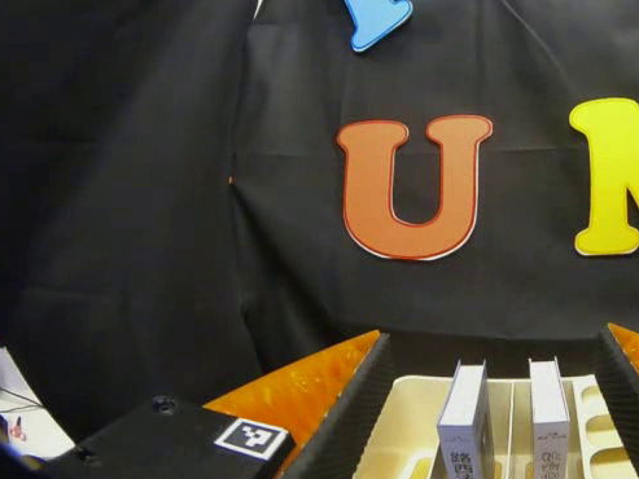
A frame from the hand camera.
### For the surface at (x=275, y=150) and the surface at (x=631, y=253), whose distance to the camera is larger?
surface at (x=275, y=150)

### For the surface at (x=585, y=189) and the surface at (x=198, y=143), whose distance to the camera is larger?
surface at (x=198, y=143)

### For the surface at (x=468, y=368) and the surface at (x=395, y=45), whose distance to the camera is larger?
surface at (x=395, y=45)

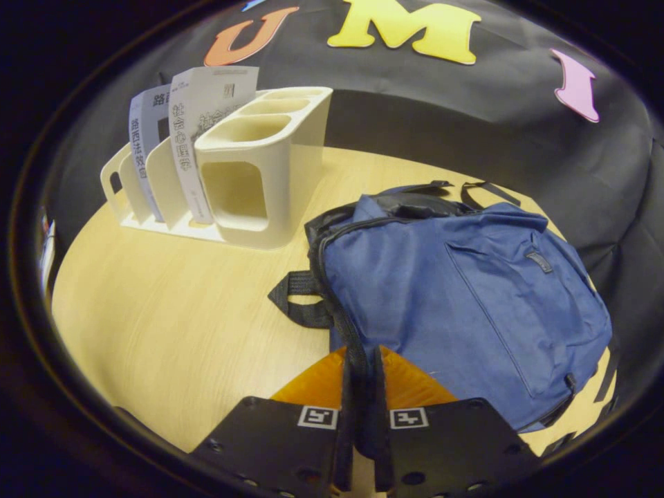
### For the surface at (x=421, y=198) and the surface at (x=443, y=271), whose distance to the camera is larger?
surface at (x=421, y=198)

### For the surface at (x=270, y=232) and the surface at (x=377, y=267), whose distance to the camera is larger?
surface at (x=270, y=232)

### For the surface at (x=316, y=337) and the surface at (x=345, y=169), whose distance to the camera is larger?
surface at (x=345, y=169)

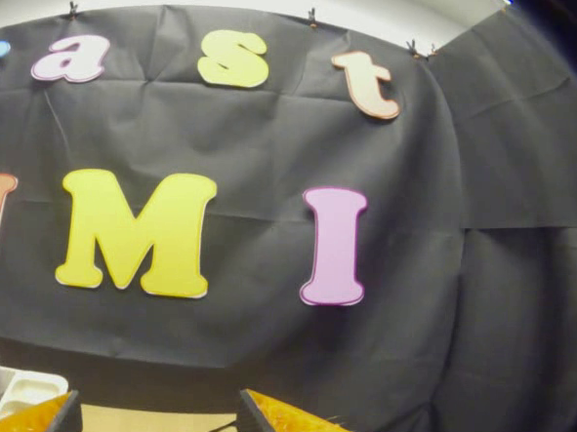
### For the surface at (x=153, y=369) and the surface at (x=325, y=115), whose distance to the camera is larger?
surface at (x=325, y=115)

### For the surface at (x=275, y=104) and the surface at (x=211, y=261), whose distance to the camera is larger?
surface at (x=275, y=104)

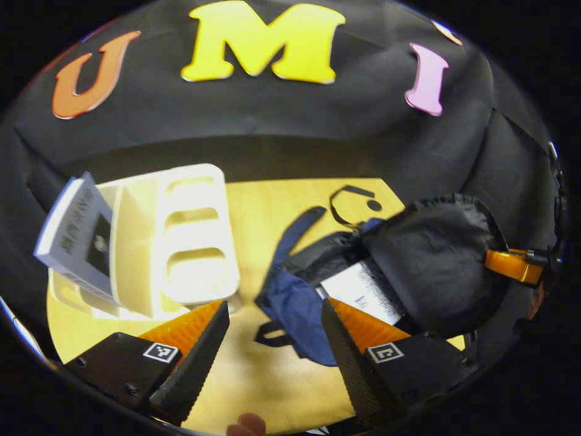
### For the surface at (x=156, y=294) and the surface at (x=342, y=81), whose distance to the camera is larger?
surface at (x=342, y=81)

### For the surface at (x=225, y=189) and the surface at (x=350, y=325), whose distance to the camera is larger?
surface at (x=225, y=189)

